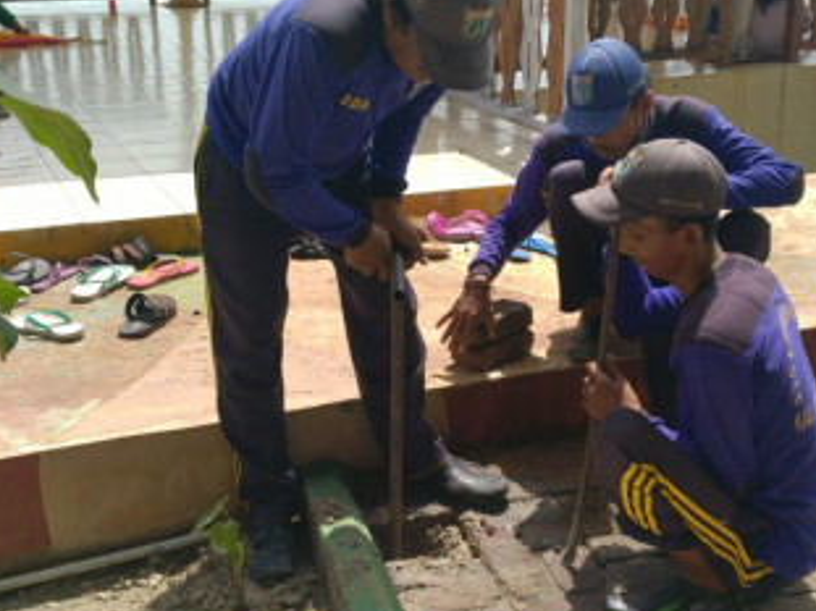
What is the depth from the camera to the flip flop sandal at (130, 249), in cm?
530.5
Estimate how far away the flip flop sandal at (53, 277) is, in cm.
511.7
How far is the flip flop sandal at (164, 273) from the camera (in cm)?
518.0
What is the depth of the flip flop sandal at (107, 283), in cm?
498.0
